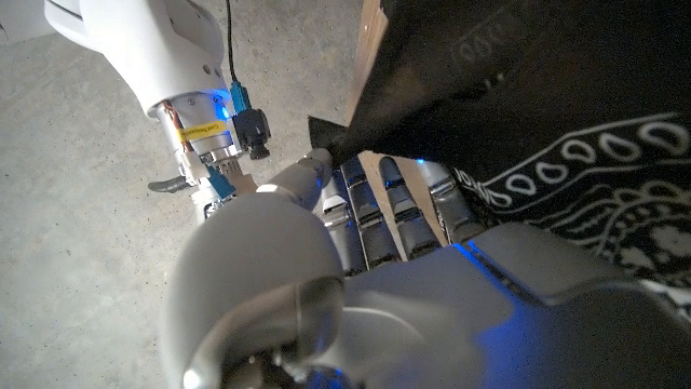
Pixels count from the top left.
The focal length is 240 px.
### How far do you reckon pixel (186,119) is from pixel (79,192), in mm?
843

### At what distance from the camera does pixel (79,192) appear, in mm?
724

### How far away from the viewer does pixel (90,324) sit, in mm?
754

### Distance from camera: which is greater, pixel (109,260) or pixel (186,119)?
pixel (109,260)

